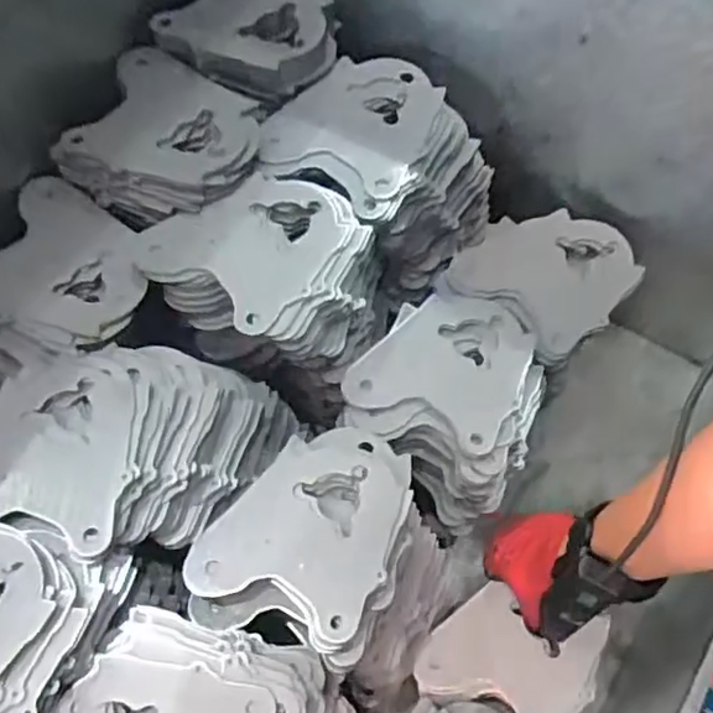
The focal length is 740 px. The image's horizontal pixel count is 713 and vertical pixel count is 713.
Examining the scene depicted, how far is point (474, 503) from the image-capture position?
600 mm

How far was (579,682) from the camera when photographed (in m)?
0.59

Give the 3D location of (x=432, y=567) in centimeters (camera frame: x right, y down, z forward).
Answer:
(6.6, 18.3, 61.0)

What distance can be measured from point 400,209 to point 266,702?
40.5cm

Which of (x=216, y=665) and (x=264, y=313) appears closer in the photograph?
(x=216, y=665)

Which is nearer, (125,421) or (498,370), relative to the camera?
(125,421)

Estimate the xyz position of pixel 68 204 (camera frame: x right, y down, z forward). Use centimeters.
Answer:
(-26.1, -13.1, 69.4)

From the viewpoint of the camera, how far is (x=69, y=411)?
54.3cm

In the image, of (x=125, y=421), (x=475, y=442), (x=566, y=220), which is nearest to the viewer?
(x=125, y=421)

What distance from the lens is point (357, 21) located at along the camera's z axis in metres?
0.78

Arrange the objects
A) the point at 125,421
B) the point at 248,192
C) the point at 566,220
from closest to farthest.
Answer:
the point at 125,421
the point at 248,192
the point at 566,220

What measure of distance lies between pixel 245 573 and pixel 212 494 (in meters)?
0.07

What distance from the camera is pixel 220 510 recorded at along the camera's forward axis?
55.3cm

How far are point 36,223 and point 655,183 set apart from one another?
54.9 centimetres

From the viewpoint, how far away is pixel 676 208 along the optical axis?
2.269ft

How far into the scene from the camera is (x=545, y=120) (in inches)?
28.21

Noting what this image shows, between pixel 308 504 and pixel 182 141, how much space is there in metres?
0.34

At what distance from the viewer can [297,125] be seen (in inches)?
27.07

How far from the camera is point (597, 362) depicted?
773mm

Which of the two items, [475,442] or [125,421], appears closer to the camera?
[125,421]

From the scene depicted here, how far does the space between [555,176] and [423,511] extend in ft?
1.14

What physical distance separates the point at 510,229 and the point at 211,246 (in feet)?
1.01

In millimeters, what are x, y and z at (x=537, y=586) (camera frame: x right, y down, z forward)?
(145, 185, 566)
